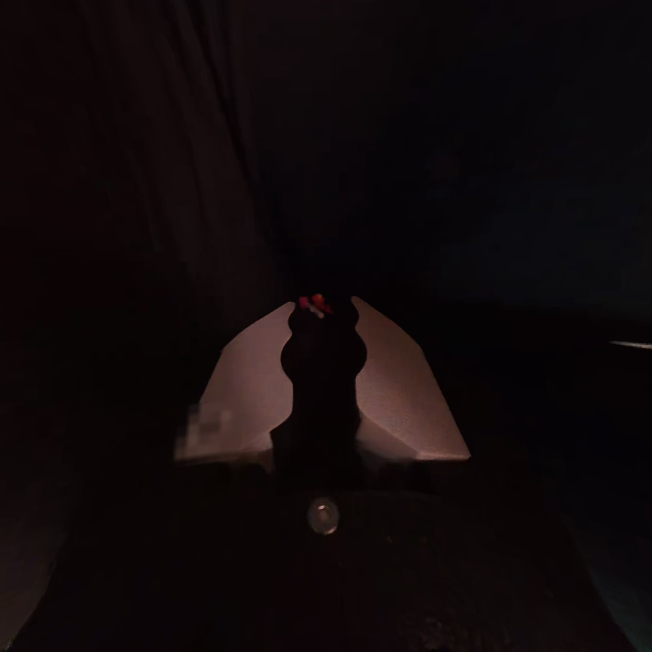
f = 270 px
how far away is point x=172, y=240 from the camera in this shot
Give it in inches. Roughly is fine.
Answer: Close to 4 in.
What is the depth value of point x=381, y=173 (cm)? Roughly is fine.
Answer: 9 cm.
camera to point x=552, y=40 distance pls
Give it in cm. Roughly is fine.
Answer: It's roughly 6 cm from the lens.
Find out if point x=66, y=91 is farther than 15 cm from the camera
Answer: No
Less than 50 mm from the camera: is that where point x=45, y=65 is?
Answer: No
